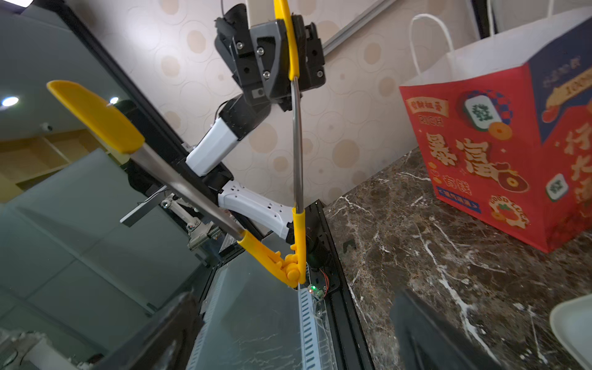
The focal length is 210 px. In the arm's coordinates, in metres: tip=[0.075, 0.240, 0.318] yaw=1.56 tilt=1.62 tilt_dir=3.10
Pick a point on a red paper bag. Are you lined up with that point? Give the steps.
Red paper bag: at (498, 105)
Spot straight below the gripper: below the picture
Offset right in the picture ~ 0.239 m
Offset up in the picture ~ 0.198 m
Picture right, in the arm's axes = (cos(yaw), sin(yaw)) = (cos(1.56), sin(1.56)) = (0.011, 1.000)
Picture up, in the arm's axes = (-sin(yaw), cos(yaw)) = (-1.000, 0.011)
Move = offset right * picture right + offset up * picture up = 0.239 * (0.011, 1.000) + 0.198 * (-1.000, 0.011) = (-0.195, 0.241) m
Goal = tip + move = (0.075, 0.240) + (-0.195, 0.241) = (-0.120, 0.481) m
Length of the move = sqrt((-0.195)**2 + 0.241**2) = 0.310 m
Lined up (within 0.02 m)? 0.310 >= 0.02, so no
